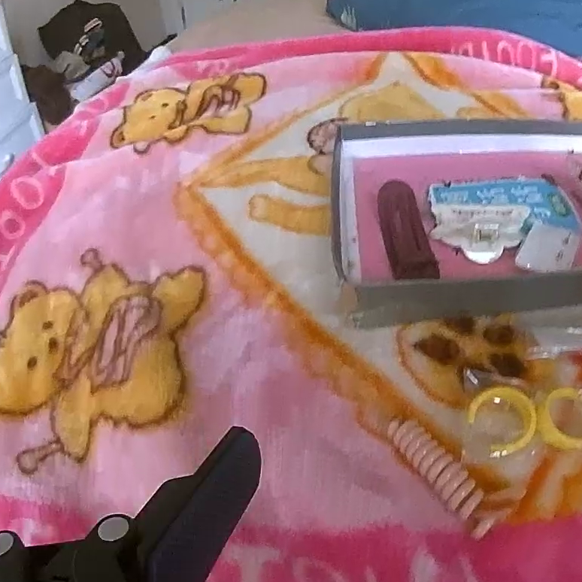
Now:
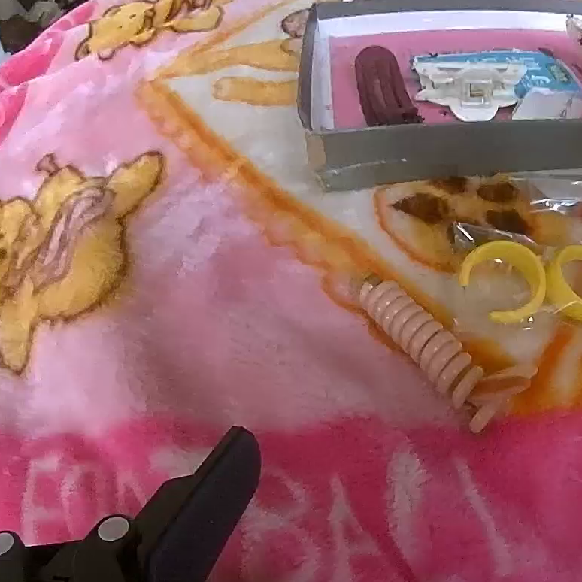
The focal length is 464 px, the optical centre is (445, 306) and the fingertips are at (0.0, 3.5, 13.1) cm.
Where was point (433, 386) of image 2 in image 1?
[445, 503]
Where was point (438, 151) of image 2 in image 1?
[451, 298]
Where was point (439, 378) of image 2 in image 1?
[450, 498]
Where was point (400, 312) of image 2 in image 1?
[420, 446]
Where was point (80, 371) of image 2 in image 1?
[147, 471]
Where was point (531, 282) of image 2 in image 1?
[524, 419]
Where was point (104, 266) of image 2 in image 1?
[165, 383]
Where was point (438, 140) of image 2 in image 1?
[451, 292]
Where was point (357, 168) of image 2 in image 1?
[383, 311]
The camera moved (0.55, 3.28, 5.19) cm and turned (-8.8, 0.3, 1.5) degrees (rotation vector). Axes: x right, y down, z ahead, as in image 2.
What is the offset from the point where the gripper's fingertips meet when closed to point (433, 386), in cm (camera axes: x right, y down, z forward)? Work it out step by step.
Same point in image 1: (445, 503)
Lens distortion: too large to triangulate
Depth by eye ~ 17.8 cm
Right of the camera = (x - centre x) * depth / focal length = (433 - 445) * 17.8 / 464 = -0.5 cm
Down from the camera = (y - centre y) * depth / focal length = (386 - 306) * 17.8 / 464 = 3.1 cm
From the fingertips = (right, down, depth) - fingertips = (-0.5, 3.1, 17.8) - (0.0, 3.5, 13.1) = (-0.5, -0.4, 4.7) cm
Between the fingers? no
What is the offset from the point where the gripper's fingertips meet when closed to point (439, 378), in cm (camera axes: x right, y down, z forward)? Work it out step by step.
Same point in image 1: (450, 498)
Lens distortion: too large to triangulate
Depth by eye ~ 17.3 cm
Right of the camera = (x - centre x) * depth / focal length = (439 - 445) * 17.3 / 464 = -0.2 cm
Down from the camera = (y - centre y) * depth / focal length = (378 - 306) * 17.3 / 464 = 2.7 cm
From the fingertips = (right, down, depth) - fingertips = (-0.2, 2.7, 17.3) - (0.0, 3.5, 13.1) = (-0.2, -0.8, 4.2) cm
Between the fingers? no
